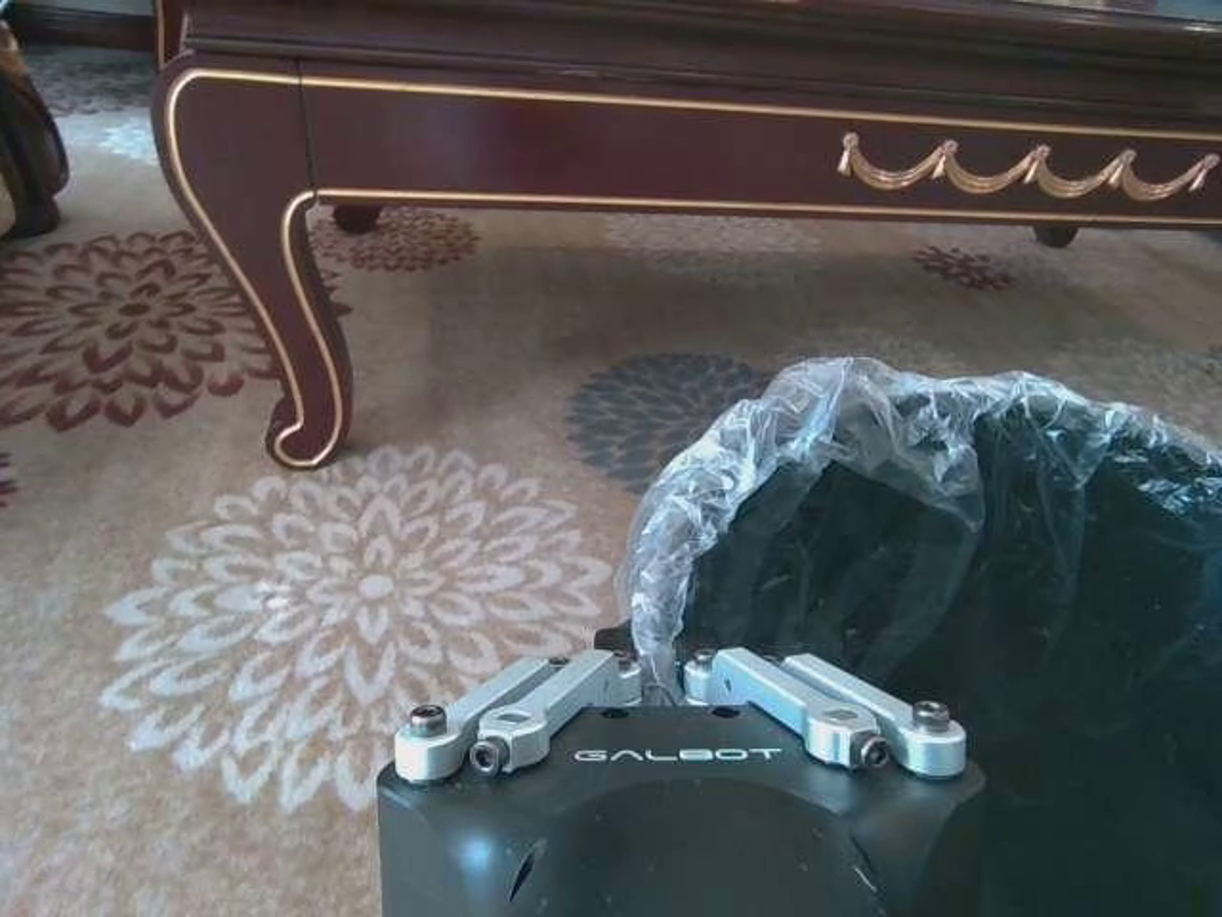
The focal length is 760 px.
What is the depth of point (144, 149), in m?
1.606
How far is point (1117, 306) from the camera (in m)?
1.477
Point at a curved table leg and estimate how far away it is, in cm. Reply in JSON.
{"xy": [231, 132], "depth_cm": 63.3}
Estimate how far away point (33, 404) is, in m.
0.898
